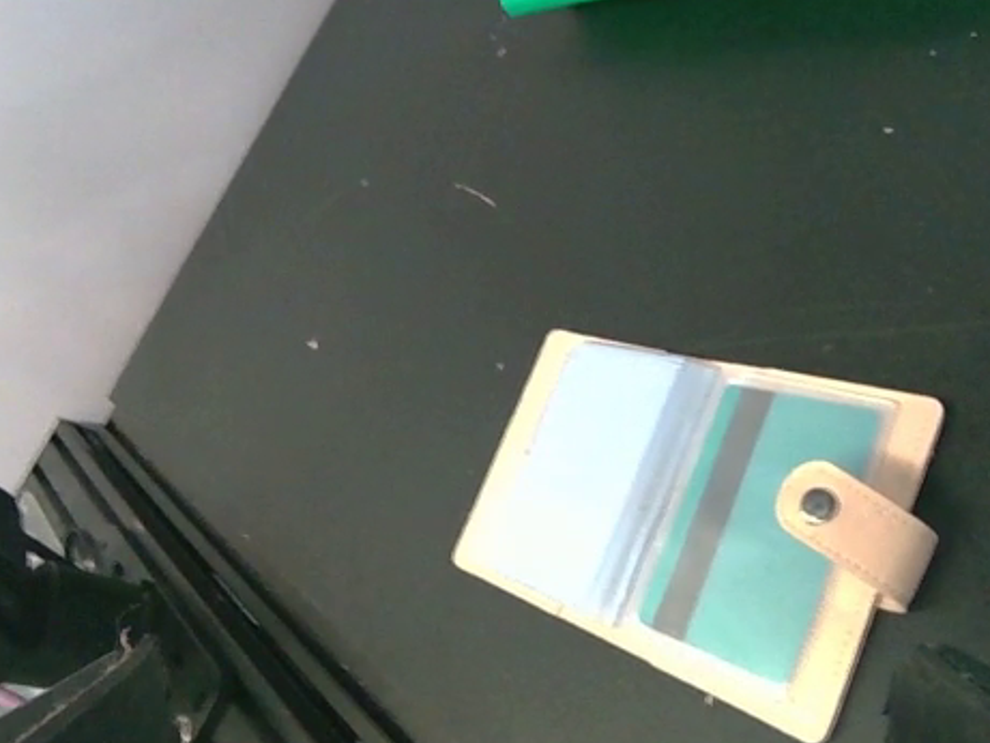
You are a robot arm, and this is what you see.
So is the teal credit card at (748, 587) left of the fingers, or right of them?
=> Right.
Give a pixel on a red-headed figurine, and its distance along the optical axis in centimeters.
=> I can't answer that: there isn't a red-headed figurine in the photo.
